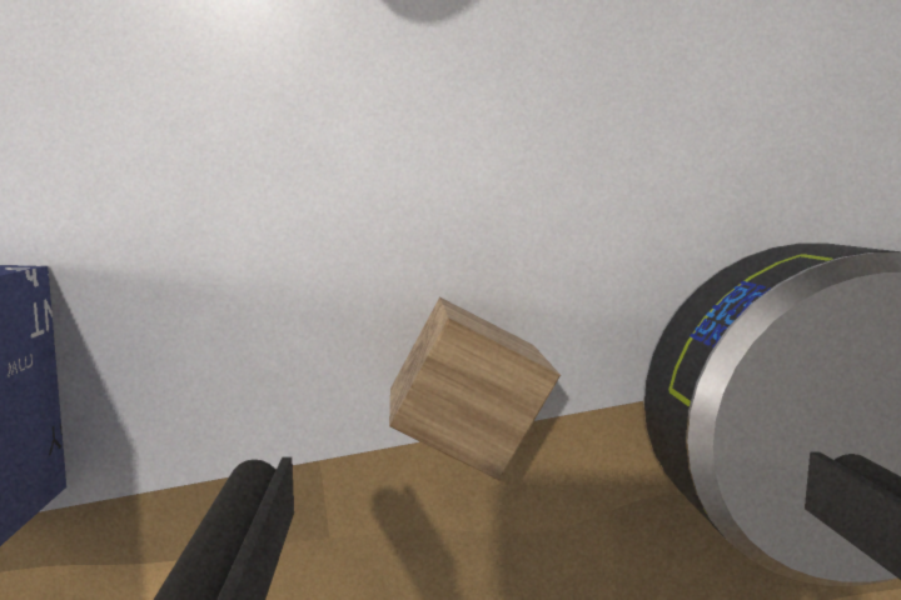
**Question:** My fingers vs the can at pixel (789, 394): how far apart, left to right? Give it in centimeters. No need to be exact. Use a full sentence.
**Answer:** Relative to the jaws, the side-to-side position of the can at pixel (789, 394) is 6 centimeters right.

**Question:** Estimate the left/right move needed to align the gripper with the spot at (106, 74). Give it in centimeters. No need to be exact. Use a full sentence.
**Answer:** To be in line with the spot at (106, 74), the fingertips should slide 10 centimeters left.

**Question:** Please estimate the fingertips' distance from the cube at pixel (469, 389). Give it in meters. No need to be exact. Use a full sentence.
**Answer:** Right now, the cube at pixel (469, 389) is 0.04 meters from the gripper tips.

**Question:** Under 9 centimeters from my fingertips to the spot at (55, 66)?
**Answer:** Nope.

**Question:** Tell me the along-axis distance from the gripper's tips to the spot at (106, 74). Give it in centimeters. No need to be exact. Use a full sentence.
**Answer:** Projected onto the approach axis, the distance from the fingertips to the spot at (106, 74) comes to 7 centimeters.

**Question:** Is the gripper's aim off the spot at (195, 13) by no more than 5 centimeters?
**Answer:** Nope.

